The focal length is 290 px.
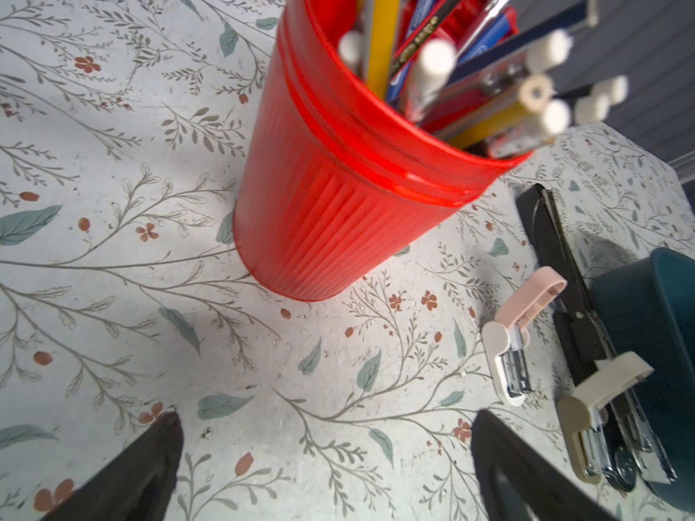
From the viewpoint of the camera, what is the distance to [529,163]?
42.0 centimetres

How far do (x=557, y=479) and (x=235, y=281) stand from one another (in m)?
0.178

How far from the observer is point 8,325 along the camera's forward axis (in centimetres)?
13.6

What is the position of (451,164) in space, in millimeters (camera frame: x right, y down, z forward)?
(28, -25, 83)

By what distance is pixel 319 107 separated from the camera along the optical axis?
82 millimetres

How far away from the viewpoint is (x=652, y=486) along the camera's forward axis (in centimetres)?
30.0

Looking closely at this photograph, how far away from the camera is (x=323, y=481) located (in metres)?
0.179

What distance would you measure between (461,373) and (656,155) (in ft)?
2.635

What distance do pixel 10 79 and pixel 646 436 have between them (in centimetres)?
54.7

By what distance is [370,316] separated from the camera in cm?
23.1

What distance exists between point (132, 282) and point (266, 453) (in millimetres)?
124

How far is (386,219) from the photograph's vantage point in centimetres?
10.9

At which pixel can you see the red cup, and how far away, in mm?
(338,203), 107 mm

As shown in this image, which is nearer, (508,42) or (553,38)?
(553,38)

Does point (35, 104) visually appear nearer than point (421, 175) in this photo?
No

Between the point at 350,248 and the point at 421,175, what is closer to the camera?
the point at 421,175

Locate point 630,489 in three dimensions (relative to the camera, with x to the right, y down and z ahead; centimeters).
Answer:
(25.4, 19.3, 28.3)

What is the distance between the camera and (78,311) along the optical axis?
0.150 meters
